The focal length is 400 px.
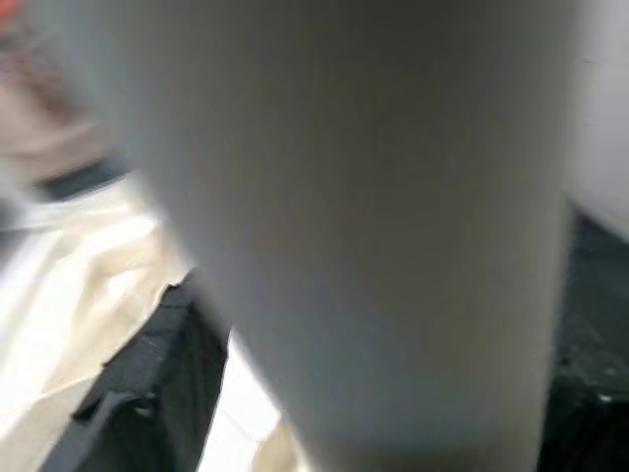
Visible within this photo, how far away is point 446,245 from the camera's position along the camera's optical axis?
0.037 metres

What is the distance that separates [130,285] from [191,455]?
1.015ft

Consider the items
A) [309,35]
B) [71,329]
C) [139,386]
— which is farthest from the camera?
[71,329]

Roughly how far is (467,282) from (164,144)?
0.117 ft

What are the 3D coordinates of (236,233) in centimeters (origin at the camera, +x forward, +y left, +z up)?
(4.6, 0.9, 0.0)

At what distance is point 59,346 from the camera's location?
0.323m

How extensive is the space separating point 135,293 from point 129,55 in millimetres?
321

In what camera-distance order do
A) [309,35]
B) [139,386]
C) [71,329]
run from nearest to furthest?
[309,35]
[139,386]
[71,329]

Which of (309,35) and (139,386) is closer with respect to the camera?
(309,35)

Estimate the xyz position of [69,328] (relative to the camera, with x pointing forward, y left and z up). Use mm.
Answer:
(336, 206, -81)

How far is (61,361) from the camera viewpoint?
1.008 ft

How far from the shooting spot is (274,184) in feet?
0.124

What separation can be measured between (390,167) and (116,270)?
38.9 centimetres

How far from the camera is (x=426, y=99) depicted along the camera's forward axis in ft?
0.102

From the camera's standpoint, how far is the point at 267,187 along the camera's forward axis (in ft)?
0.126

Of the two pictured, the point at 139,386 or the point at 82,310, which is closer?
the point at 139,386

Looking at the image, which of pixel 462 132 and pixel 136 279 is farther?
pixel 136 279

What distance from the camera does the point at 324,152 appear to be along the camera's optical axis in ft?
0.113

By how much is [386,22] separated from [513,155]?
16 millimetres

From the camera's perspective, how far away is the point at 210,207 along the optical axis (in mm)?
47

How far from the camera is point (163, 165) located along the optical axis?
0.048m

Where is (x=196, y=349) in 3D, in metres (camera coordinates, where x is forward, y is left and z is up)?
(0.070, 0.021, -0.020)
